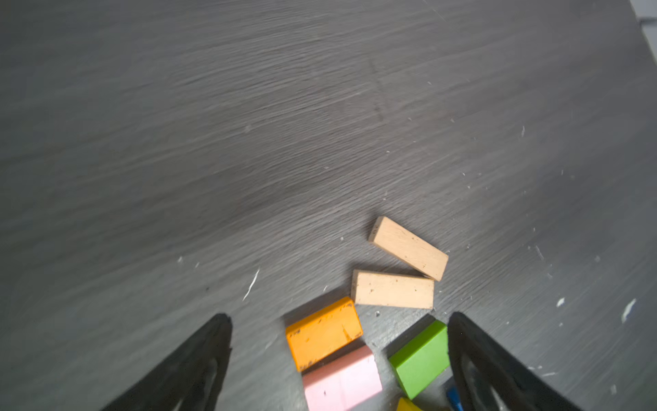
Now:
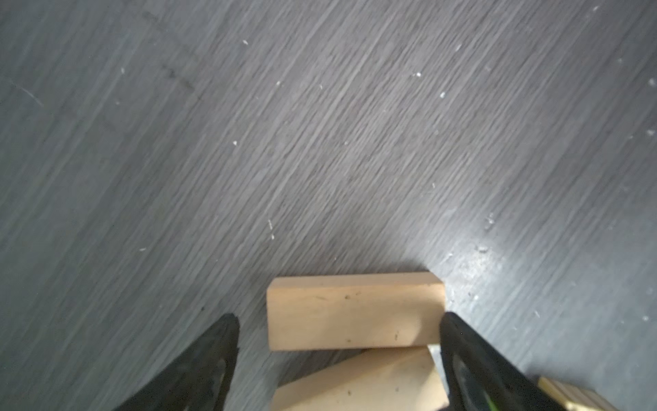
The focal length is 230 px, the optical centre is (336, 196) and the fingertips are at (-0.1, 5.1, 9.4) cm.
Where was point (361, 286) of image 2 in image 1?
[420, 237]
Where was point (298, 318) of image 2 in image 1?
[391, 235]
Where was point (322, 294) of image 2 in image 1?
[404, 231]
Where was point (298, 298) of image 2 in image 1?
[395, 226]
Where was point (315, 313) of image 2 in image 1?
[398, 237]
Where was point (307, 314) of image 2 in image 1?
[395, 235]
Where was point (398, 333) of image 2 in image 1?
[425, 265]
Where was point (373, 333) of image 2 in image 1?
[415, 259]
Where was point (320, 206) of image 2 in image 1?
[408, 198]
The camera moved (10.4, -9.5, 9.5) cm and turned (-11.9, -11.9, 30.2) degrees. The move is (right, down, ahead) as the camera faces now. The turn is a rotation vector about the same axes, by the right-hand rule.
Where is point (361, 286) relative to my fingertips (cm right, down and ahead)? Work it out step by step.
Same point in image 1: (420, 237)
Lens distortion: small
Corrected for the turn = (420, 237) rotated by (11.9, 11.9, -30.2) degrees = (476, 126)
Parallax in y = 126 - 286 = -160 px
Pixels from centre = 126 - 196 = -70 px
Depth = (focal length * move down - pixels from centre * move ahead) / parallax = (230 * (-9.5) - (-70) * 9.5) / (-160) = (-2185 - (-665)) / (-160) = -1520 / (-160) = 9.5 cm
Right of the camera ≈ 1.0 cm
Down from the camera ≈ 3.5 cm
From the fingertips = (right, down, depth) - fingertips = (1.0, 3.5, 9.5) - (-0.1, 5.1, 9.4) = (1.1, -1.6, 0.1) cm
Would closing now pinch that exact spot? maybe
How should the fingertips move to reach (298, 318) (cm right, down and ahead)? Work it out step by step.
Same point in image 1: (391, 235)
Lens distortion: small
Corrected for the turn = (391, 235) rotated by (11.9, 11.9, -30.2) degrees = (444, 141)
Parallax in y = 141 - 318 = -177 px
Pixels from centre = 141 - 196 = -55 px
Depth = (focal length * move down - pixels from centre * move ahead) / parallax = (230 * (-9.5) - (-55) * 9.5) / (-177) = (-2185 - (-522.5)) / (-177) = -1662.5 / (-177) = 9.4 cm
Right of the camera ≈ -1.5 cm
Down from the camera ≈ 4.6 cm
From the fingertips = (right, down, depth) - fingertips = (-1.5, 4.6, 9.4) - (-0.1, 5.1, 9.4) = (-1.4, -0.5, 0.0) cm
Would closing now pinch that exact spot? yes
